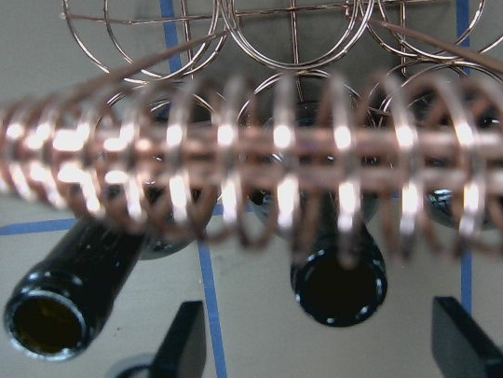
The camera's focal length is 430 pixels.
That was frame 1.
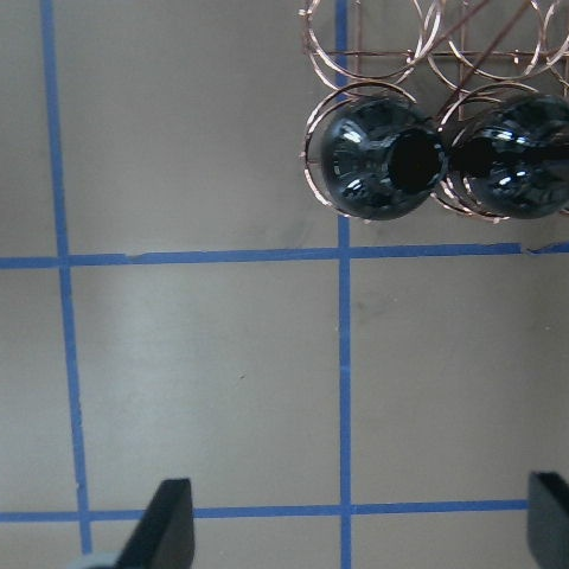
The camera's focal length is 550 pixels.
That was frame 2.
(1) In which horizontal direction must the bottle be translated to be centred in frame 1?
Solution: Right
